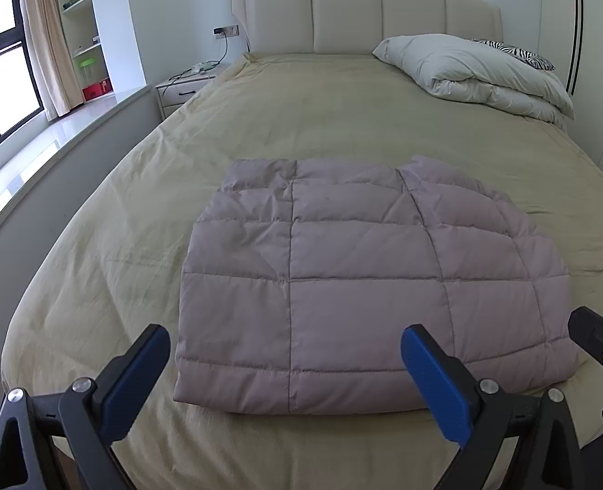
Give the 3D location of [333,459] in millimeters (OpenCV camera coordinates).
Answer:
(30, 178, 184)

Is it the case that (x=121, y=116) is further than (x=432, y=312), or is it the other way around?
(x=121, y=116)

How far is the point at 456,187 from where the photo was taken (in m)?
0.311

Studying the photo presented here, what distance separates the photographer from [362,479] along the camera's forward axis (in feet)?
0.553

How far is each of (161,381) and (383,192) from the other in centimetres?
31.1

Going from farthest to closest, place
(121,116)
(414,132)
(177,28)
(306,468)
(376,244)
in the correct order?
1. (177,28)
2. (121,116)
3. (414,132)
4. (376,244)
5. (306,468)

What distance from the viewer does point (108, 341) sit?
0.823 feet

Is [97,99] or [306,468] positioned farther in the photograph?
[97,99]

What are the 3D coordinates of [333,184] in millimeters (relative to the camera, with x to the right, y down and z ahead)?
(38, -71, 325)

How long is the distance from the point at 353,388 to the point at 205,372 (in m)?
0.114

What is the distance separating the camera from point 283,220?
284mm

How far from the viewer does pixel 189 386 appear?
19.0 cm

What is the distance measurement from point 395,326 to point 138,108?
1.814 m

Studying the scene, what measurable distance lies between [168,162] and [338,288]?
18.45 inches

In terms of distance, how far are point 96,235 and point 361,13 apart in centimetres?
174.5

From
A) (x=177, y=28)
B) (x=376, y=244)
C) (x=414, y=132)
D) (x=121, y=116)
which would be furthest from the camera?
(x=177, y=28)

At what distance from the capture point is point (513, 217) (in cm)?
29.9

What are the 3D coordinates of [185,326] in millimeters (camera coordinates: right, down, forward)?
(-94, 67, 209)

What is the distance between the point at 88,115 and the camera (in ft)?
3.819

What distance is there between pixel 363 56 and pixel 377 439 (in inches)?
70.04

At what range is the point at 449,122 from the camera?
701 mm

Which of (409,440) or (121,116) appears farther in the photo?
(121,116)

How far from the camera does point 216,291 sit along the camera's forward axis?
0.228 meters
